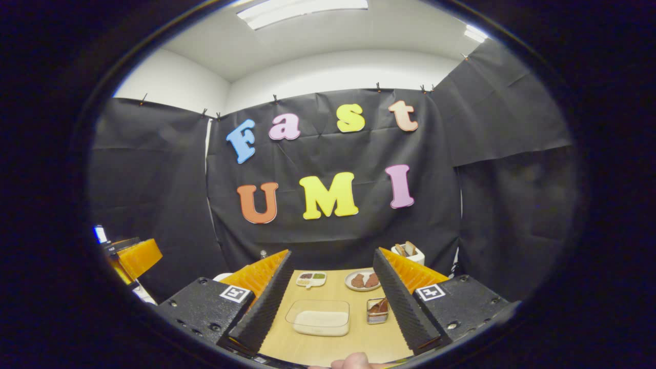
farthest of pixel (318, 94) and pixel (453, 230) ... pixel (318, 94)
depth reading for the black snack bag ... can't see any black snack bag
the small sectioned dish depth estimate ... 31.8 inches
